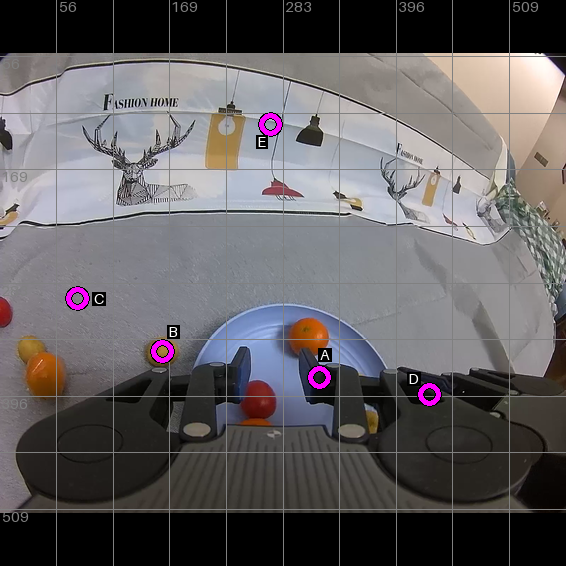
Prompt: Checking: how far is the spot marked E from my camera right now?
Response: That's 422mm.

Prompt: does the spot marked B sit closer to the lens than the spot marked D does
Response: nope

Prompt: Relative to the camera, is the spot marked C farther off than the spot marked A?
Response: yep

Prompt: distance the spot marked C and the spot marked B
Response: ~118mm

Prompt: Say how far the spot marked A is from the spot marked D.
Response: About 49mm apart.

